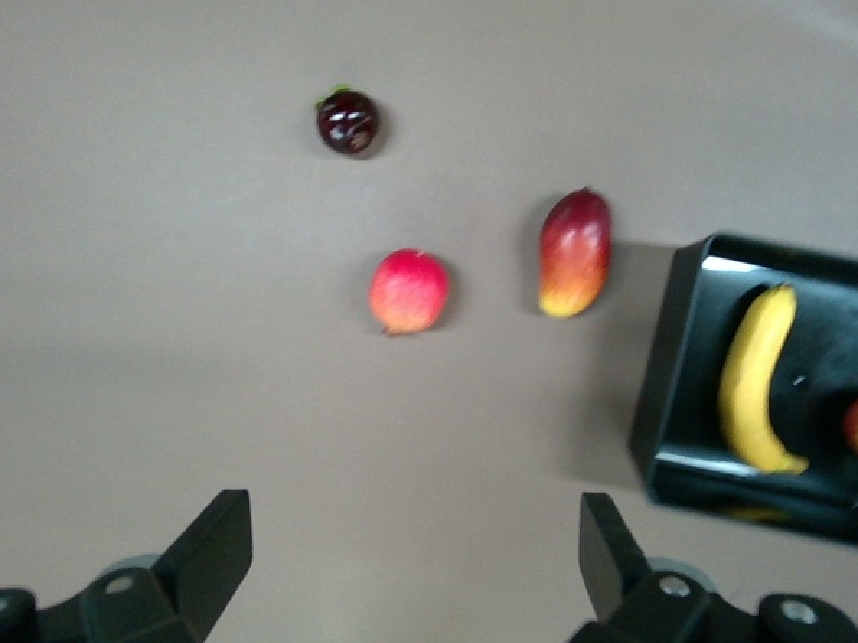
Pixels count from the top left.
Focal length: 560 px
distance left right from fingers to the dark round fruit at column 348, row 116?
Best guess: 8.5cm left.
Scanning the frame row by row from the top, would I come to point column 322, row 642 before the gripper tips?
No.
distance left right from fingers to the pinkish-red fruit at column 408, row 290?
Best guess: 2.8cm left.
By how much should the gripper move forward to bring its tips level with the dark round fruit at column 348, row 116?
Looks like 37.5cm.
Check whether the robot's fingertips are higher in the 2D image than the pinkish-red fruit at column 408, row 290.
No.
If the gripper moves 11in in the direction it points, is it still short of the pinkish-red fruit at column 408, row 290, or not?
Yes.
